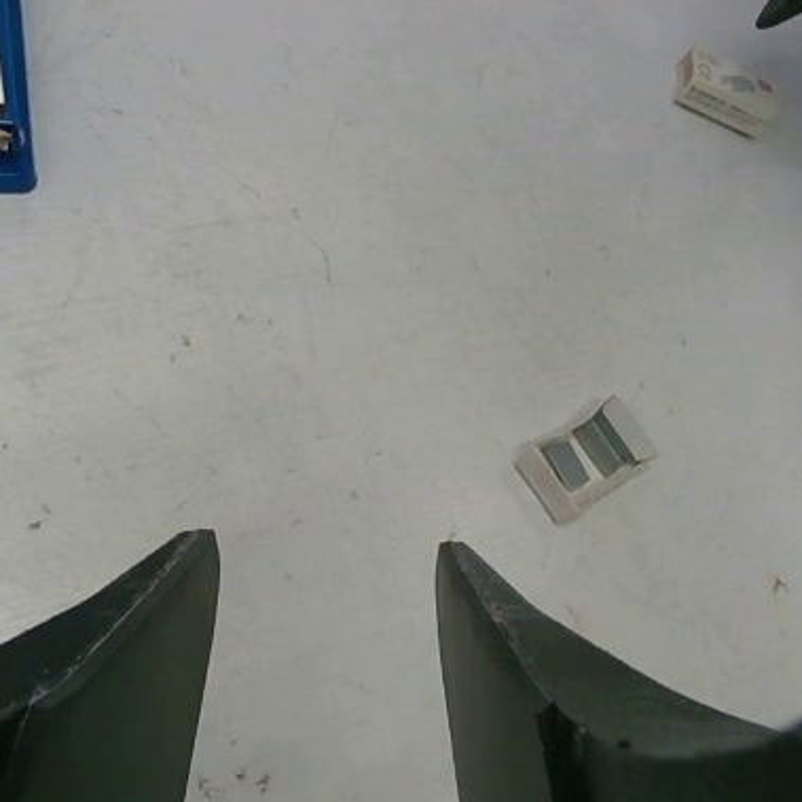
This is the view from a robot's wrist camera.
What width must the gripper clear to close on the small white box at (720, 92)? No need to be exact.
=> 3 centimetres
What is the longest measurement of the small white box at (720, 92)? No need to be exact.
=> 6 centimetres
